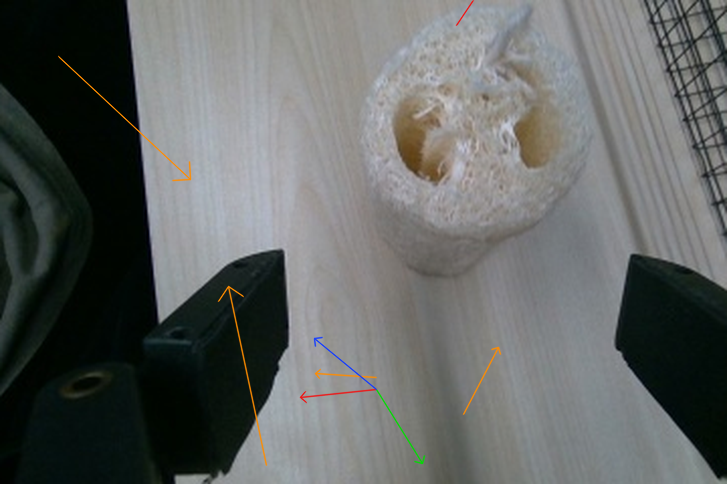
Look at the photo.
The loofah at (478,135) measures six centimetres across.
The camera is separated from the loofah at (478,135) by eleven centimetres.
